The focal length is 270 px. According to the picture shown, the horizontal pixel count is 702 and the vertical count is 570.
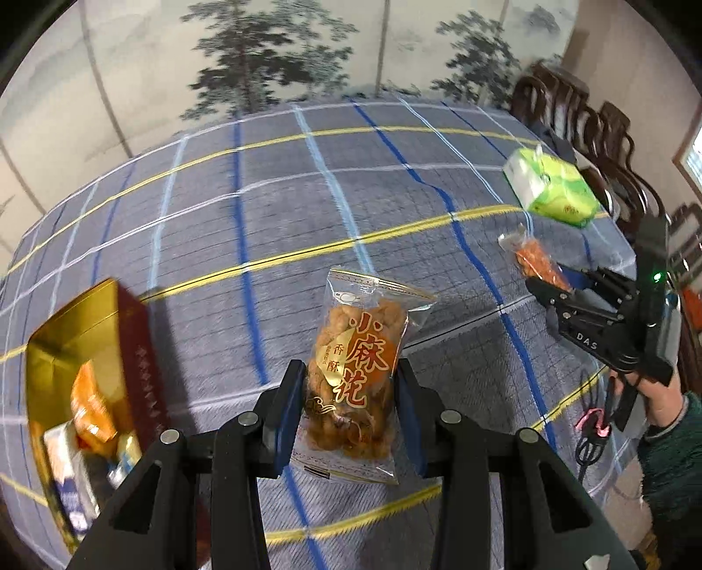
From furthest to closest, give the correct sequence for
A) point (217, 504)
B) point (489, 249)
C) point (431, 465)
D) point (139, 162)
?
point (139, 162)
point (489, 249)
point (431, 465)
point (217, 504)

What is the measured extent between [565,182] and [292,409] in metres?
0.399

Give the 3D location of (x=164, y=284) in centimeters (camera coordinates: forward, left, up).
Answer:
(21.8, 18.0, 1.3)

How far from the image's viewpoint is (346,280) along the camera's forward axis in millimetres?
128

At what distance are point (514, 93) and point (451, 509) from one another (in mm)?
1544

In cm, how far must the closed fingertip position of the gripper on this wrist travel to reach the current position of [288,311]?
9.7

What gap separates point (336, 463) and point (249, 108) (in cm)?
99.4

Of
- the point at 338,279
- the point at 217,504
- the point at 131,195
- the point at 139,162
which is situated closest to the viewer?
the point at 217,504

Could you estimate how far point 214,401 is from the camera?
17.4cm

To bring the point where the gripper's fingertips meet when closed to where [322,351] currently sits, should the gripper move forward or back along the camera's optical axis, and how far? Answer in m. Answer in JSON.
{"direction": "back", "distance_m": 0.020}

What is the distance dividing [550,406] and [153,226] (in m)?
0.458

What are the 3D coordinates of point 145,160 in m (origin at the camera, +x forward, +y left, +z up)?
(0.329, 0.361, 0.244)

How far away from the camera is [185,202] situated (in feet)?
0.890

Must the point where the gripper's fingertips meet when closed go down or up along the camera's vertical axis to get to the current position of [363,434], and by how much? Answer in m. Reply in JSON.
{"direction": "down", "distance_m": 0.019}

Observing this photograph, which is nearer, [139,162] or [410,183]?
[410,183]

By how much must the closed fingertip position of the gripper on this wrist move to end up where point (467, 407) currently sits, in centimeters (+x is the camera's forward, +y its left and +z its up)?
(5.0, -9.1, -5.0)

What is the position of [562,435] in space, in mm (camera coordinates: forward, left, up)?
(160, -190, -123)

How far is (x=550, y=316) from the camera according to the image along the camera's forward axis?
8.58 inches

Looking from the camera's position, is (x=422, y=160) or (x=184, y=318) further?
(x=422, y=160)

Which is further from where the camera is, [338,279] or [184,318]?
[184,318]

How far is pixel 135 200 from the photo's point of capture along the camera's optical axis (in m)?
0.277

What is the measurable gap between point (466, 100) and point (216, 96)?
1043mm

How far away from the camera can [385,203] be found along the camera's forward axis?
27.2 cm

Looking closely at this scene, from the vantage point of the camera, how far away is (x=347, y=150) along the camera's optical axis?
323 millimetres

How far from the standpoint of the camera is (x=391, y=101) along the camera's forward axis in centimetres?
42.5

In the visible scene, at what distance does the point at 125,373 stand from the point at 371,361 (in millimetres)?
166

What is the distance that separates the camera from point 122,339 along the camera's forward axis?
5.65 inches
